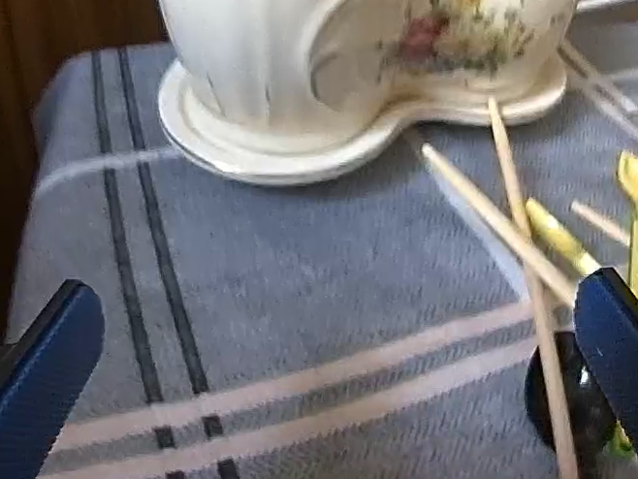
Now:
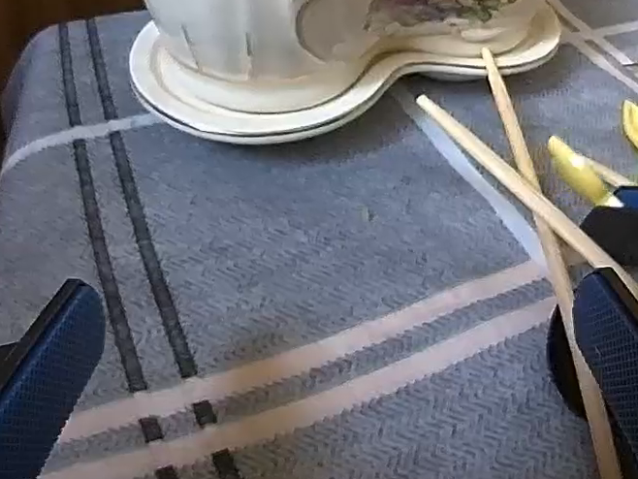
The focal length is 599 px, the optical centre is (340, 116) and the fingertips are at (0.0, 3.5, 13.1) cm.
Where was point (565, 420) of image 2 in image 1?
[536, 449]
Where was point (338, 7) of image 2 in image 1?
[352, 62]
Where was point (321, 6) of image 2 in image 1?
[335, 64]
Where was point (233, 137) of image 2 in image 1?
[250, 177]
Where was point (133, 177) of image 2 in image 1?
[158, 207]
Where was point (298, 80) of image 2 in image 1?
[312, 128]
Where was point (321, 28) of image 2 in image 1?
[335, 82]
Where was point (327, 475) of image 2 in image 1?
out of view
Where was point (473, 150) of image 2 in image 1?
[470, 198]
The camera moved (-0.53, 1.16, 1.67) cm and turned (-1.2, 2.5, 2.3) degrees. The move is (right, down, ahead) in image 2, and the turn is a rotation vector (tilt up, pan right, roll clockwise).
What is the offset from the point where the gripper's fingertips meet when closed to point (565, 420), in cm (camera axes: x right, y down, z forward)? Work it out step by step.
Match in image 1: (536, 449)
Lens distortion: large, but it mostly cancels out here
Corrected for the turn = (536, 449) rotated by (1.2, -2.5, -2.3) degrees = (518, 421)
Parallax in x = 518 - 565 = -47 px
Pixels from centre = 518 - 340 = 178 px
Depth = (focal length * move right - pixels from centre * move ahead) / parallax = (599 * (-0.53) - 178 * 1.67) / (-47) = (-317.47 - 297.26) / (-47) = -614.73 / (-47) = 13.1 cm
Right of the camera ≈ 5.8 cm
Down from the camera ≈ 7.8 cm
Offset = (right, down, depth) - fingertips = (5.8, 7.8, 13.1) - (0.0, 3.5, 13.1) = (5.8, 4.3, 0.0) cm
Is that point where the fingertips would close? no
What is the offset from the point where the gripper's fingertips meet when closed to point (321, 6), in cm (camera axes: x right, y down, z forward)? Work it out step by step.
Match in image 1: (335, 64)
Lens distortion: small
Corrected for the turn = (335, 64) rotated by (1.2, -2.5, -2.3) degrees = (306, 52)
Parallax in y = 52 - 6 = 46 px
Pixels from centre = 52 - 116 = -64 px
Depth = (focal length * move down - pixels from centre * move ahead) / parallax = (599 * 1.16 - (-64) * 1.67) / 46 = (694.84 - (-106.88)) / 46 = 801.72 / 46 = 17.4 cm
Right of the camera = (x - centre x) * depth / focal length = (321 - 340) * 17.4 / 599 = -0.6 cm
Down from the camera = (y - centre y) * depth / focal length = (6 - 116) * 17.4 / 599 = -3.2 cm
Offset = (right, down, depth) - fingertips = (-0.6, -3.2, 17.4) - (0.0, 3.5, 13.1) = (-0.6, -6.7, 4.3) cm
Is that point where the fingertips would close? no
